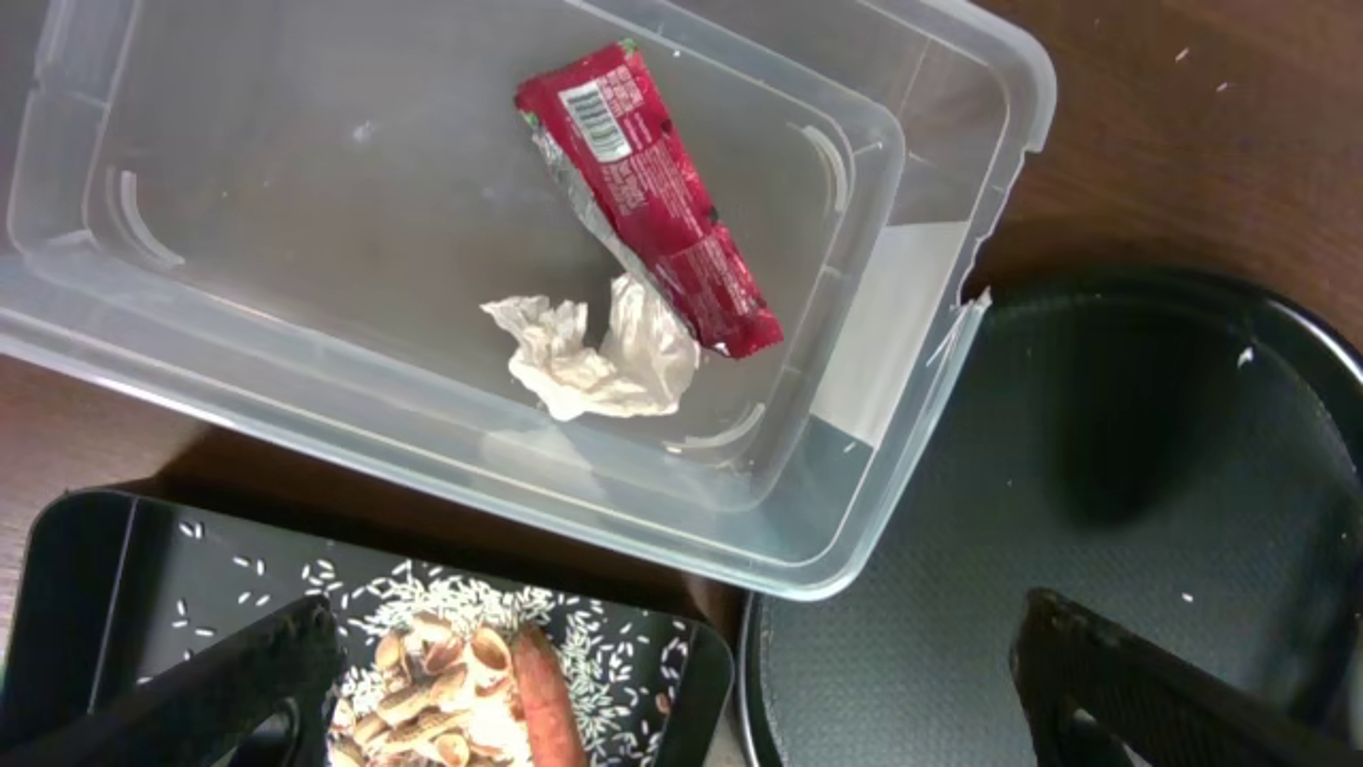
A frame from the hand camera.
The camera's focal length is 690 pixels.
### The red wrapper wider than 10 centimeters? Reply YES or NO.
NO.

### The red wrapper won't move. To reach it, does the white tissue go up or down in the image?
Up.

